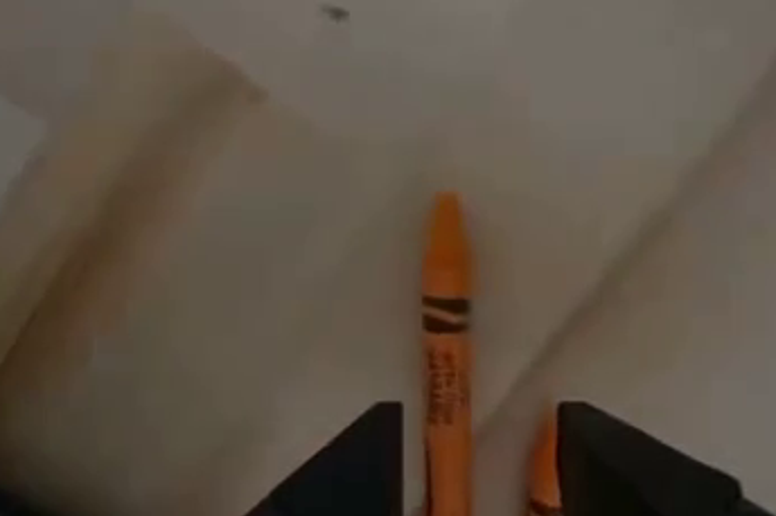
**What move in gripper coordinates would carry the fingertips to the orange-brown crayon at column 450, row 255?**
0.6 cm to the left, then 2.2 cm up, then 2.7 cm forward.

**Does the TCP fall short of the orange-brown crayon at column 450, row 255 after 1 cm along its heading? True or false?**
True.

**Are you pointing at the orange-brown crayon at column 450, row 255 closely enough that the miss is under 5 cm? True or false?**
True.

